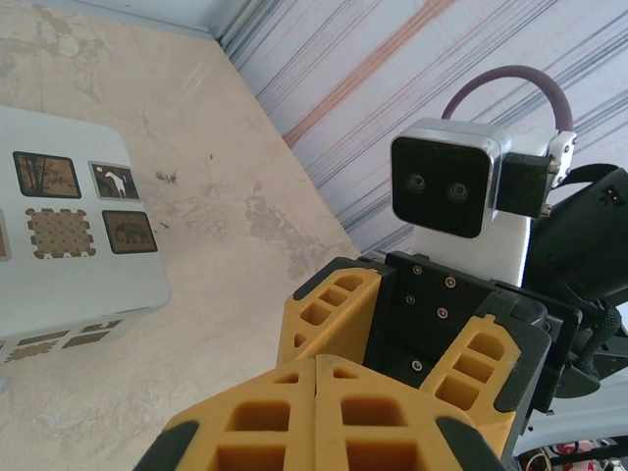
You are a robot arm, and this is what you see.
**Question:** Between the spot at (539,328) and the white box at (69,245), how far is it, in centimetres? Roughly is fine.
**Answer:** 29 centimetres

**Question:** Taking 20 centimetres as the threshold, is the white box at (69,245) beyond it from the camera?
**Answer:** yes

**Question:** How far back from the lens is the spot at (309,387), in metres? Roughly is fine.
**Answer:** 0.07 metres

